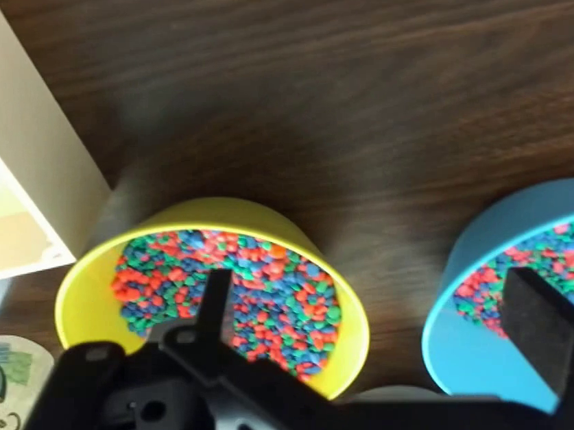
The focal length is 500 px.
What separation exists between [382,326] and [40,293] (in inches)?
9.80

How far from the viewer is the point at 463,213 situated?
1.005 ft

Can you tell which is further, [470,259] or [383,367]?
[383,367]

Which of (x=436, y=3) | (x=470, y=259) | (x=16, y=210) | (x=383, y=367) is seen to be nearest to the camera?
(x=436, y=3)

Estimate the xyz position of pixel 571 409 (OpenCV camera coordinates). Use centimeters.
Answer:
(4.8, 3.3, 8.6)

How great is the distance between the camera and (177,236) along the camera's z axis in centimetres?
28.5

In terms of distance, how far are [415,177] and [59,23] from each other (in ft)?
0.667

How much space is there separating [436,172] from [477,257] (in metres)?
0.062

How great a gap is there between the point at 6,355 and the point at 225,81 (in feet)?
0.885

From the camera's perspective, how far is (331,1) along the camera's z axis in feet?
0.764

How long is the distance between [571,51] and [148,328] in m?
0.290

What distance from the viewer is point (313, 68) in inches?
9.94

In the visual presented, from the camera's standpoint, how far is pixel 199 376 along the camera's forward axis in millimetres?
100

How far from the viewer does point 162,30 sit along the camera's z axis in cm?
24.3

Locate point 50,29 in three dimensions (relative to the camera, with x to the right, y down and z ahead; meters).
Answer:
(-0.115, -0.090, 0.244)

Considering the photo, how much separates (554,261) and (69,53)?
29.3 cm

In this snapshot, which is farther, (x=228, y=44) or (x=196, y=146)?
(x=196, y=146)

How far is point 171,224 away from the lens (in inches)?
9.10

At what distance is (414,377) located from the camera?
1.342 ft

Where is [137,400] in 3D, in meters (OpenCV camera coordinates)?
(-0.033, 0.041, 0.111)

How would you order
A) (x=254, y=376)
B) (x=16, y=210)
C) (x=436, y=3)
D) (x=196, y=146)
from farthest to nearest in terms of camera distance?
(x=16, y=210) → (x=196, y=146) → (x=436, y=3) → (x=254, y=376)

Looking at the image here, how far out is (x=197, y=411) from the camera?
0.115 metres

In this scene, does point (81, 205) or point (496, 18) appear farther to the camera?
point (81, 205)
